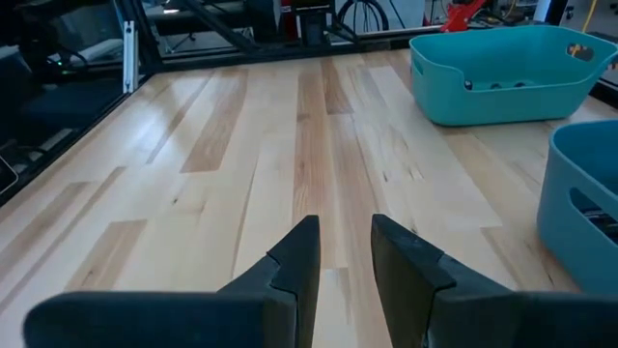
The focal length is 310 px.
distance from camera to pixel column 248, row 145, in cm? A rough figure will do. about 40 centimetres
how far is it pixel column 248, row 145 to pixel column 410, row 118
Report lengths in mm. about 216 millimetres
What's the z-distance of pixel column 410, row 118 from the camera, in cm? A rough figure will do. about 42 centimetres
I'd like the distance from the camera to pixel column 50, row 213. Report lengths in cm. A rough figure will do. about 32 centimetres
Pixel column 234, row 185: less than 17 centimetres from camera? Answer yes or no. no
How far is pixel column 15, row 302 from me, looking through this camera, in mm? about 234 millimetres
